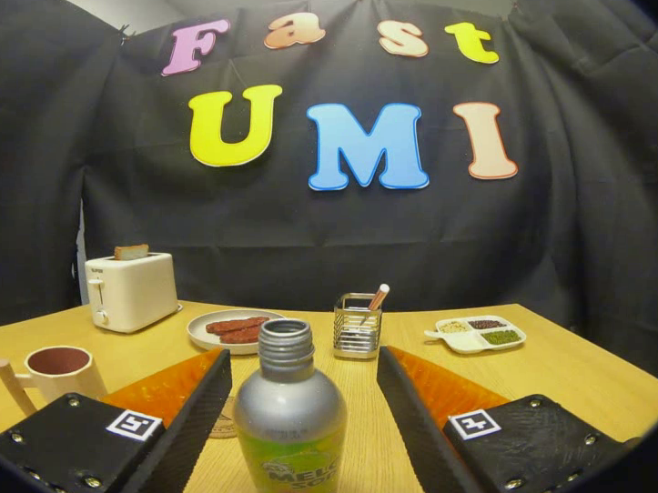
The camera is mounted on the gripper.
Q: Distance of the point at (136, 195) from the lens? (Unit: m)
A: 0.813 meters
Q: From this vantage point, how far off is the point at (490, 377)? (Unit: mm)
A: 334 millimeters
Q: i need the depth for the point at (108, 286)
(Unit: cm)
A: 45.4 centimeters
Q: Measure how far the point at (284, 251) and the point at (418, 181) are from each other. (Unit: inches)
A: 16.3 inches
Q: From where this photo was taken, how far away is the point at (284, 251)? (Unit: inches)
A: 30.7 inches
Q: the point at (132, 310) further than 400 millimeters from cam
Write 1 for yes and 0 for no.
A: 1
